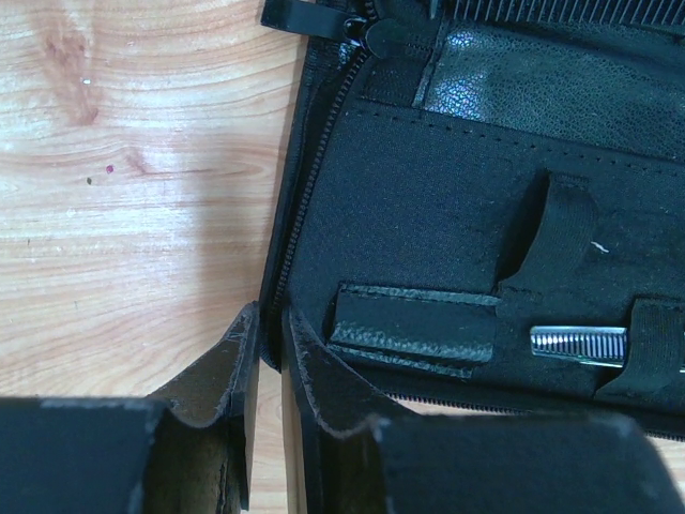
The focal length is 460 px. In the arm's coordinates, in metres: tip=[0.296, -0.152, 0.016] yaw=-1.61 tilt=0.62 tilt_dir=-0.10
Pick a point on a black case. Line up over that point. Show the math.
Black case: at (498, 209)
Spot straight below the gripper: (270, 309)
Gap right in the image ≈ 0.071 m
Gap up in the image ≈ 0.035 m
Image right, in the arm's axes = (cos(yaw), sin(yaw)) = (cos(-1.61), sin(-1.61)) = (-0.039, -0.999)
Image up, in the arm's axes = (-sin(yaw), cos(yaw)) = (0.999, -0.039)
Move = gap right * image right + gap up * image up = 0.071 * (-0.039, -0.999) + 0.035 * (0.999, -0.039) = (0.032, -0.072) m
Goal = tip + move = (0.296, -0.152) + (0.032, -0.072) = (0.328, -0.224) m
Distance to move = sqrt(0.032^2 + (-0.072)^2) = 0.079 m
Lined up before the move (within 0.02 m)? 0.079 >= 0.02, so no
